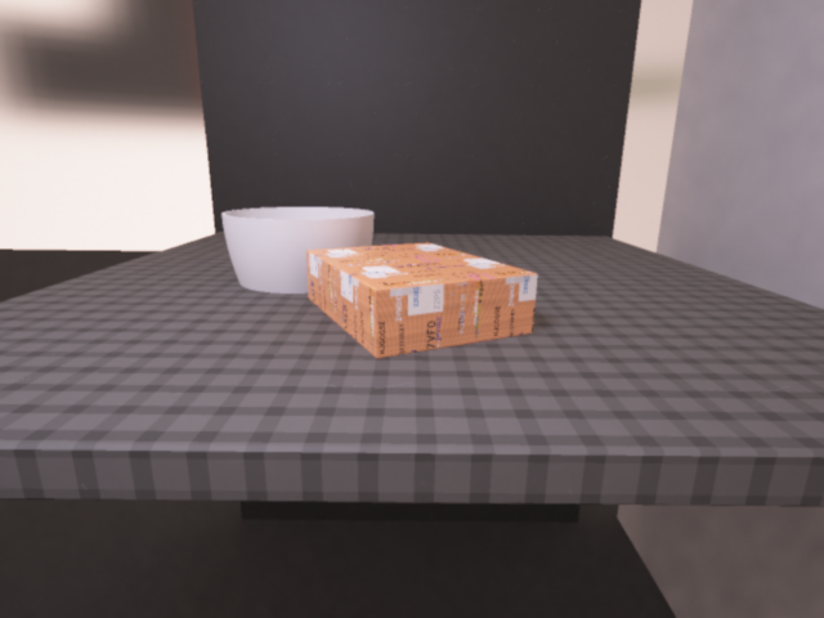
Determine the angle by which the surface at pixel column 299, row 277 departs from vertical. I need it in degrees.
14
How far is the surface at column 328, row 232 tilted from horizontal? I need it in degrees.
87
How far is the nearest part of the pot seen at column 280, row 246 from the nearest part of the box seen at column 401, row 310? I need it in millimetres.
12
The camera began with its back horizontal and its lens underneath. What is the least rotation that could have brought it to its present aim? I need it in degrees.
74
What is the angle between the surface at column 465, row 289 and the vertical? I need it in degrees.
0
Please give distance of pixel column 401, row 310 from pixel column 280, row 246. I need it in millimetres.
203
